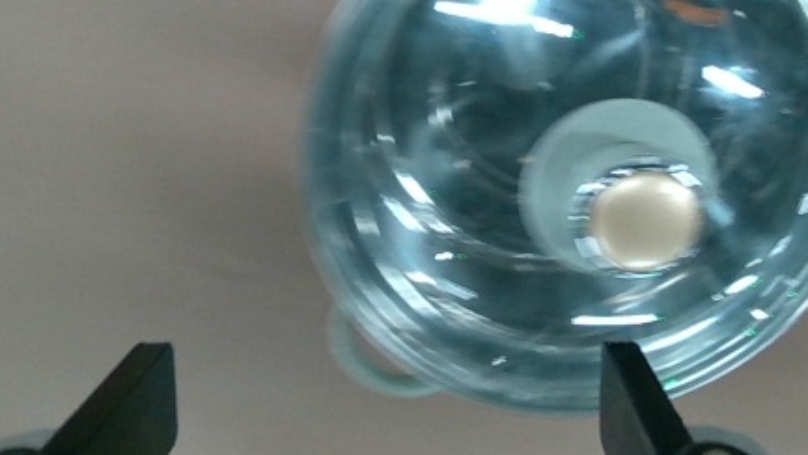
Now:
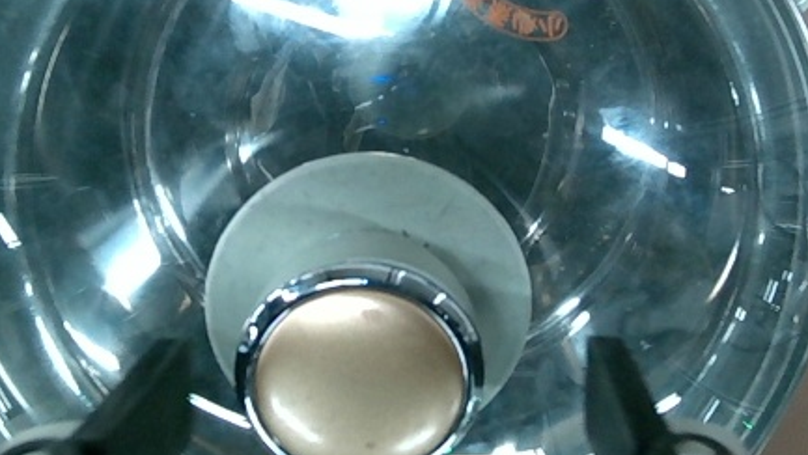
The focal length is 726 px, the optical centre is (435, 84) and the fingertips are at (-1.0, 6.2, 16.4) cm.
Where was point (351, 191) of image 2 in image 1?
[612, 123]
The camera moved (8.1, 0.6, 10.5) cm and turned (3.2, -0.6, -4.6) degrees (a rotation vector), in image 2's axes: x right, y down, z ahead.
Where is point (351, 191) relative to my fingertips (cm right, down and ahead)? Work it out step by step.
Match in image 1: (612, 123)
Lens distortion: small
With the camera's turn undone = (612, 123) rotated by (-3.2, 0.6, 4.6) degrees = (616, 178)
Parallax in x = 616 - 351 = 265 px
Pixels from centre = 616 - 435 = 181 px
Depth = (focal length * move right - pixels from centre * move ahead) / parallax = (726 * 8.1 - 181 * 10.5) / 265 = (5880.6 - 1900.5) / 265 = 3980.1 / 265 = 15.0 cm
Right of the camera = (x - centre x) * depth / focal length = (351 - 435) * 15.0 / 726 = -1.7 cm
Down from the camera = (y - centre y) * depth / focal length = (191 - 84) * 15.0 / 726 = 2.2 cm
Offset = (right, down, depth) - fingertips = (-1.7, 2.2, 15.0) - (-1.0, 6.2, 16.4) = (-0.7, -4.0, -1.4) cm
If I closed now, would that point be between the fingertips? no
